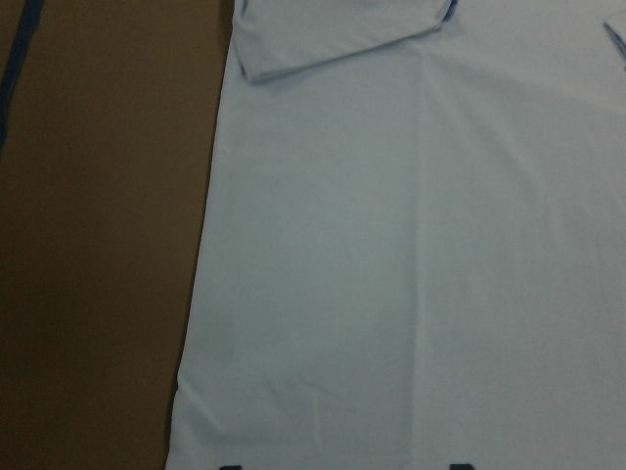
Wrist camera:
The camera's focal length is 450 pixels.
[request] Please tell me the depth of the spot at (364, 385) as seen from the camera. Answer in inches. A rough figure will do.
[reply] around 10 in
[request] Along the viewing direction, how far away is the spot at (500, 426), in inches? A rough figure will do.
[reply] around 10 in
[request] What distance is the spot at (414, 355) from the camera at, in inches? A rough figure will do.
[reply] around 10 in
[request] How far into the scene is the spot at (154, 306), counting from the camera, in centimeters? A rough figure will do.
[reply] around 23 cm
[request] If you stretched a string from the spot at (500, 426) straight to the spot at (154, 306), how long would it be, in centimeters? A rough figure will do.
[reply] around 20 cm
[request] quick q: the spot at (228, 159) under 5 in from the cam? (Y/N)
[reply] N
